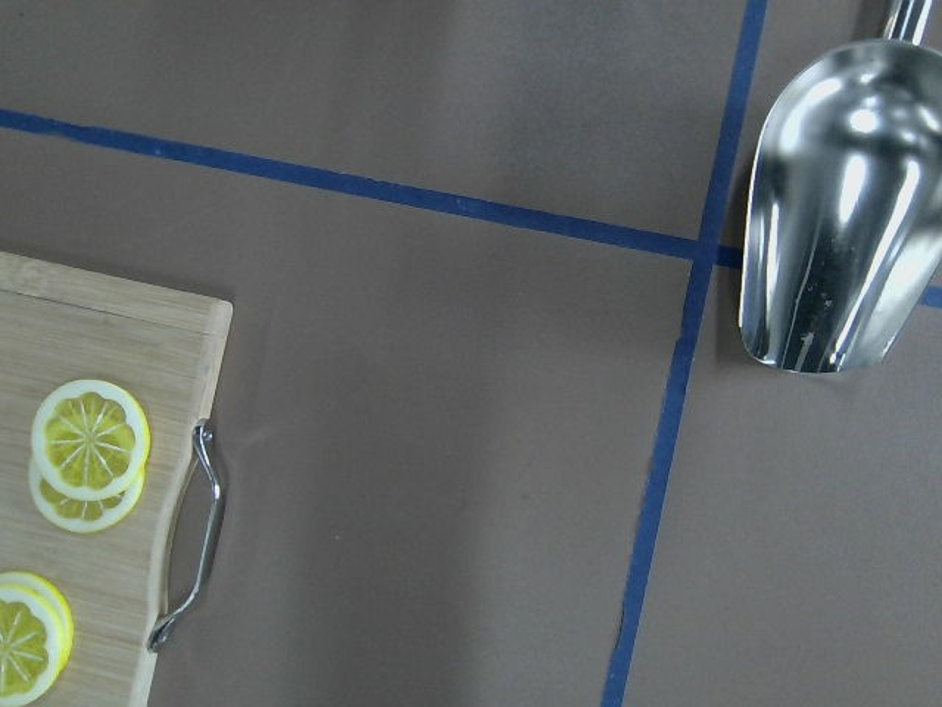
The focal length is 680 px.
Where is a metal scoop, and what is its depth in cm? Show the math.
Position in the image: (842, 254)
Endpoints: (833, 370), (859, 42)
Span in pixels = √((859 - 833)² + (370 - 42)²) = 329 px
Actual span ≈ 14.5 cm
Distance = focal length × actual span / span in pixels = 680 × 14.5 / 329 = 30.0 cm
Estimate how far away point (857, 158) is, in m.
0.304
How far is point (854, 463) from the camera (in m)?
0.334
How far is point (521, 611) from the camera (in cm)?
34.3
